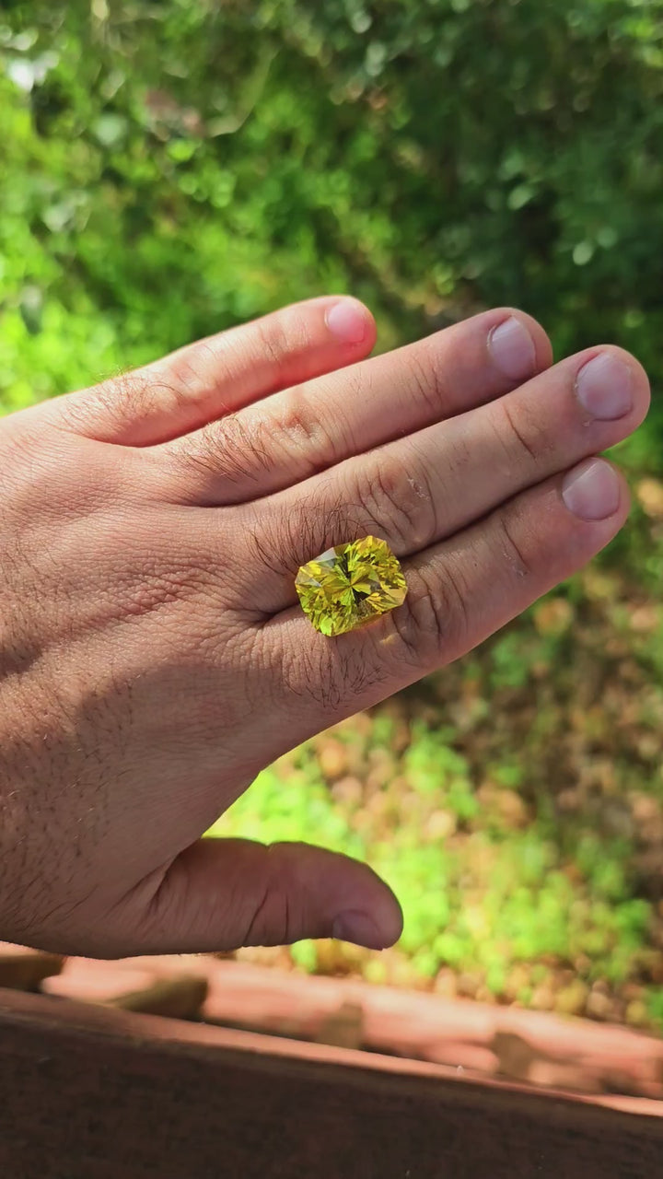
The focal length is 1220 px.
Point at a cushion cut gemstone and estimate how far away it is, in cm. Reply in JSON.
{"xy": [351, 585], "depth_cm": 22.5}
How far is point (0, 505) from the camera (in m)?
0.248
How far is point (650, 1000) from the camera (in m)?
0.312
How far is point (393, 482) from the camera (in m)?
0.234
